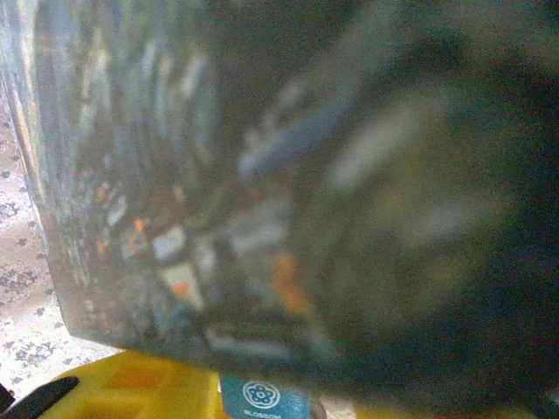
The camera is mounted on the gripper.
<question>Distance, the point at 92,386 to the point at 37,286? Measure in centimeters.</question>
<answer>60.8</answer>
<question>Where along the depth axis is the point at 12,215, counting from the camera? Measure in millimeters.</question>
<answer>550</answer>
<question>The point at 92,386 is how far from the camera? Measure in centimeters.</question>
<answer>6.2</answer>
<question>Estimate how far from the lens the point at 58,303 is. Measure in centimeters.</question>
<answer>54.9</answer>
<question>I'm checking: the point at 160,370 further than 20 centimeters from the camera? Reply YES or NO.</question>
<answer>NO</answer>
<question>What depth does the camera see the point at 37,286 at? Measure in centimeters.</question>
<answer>54.4</answer>
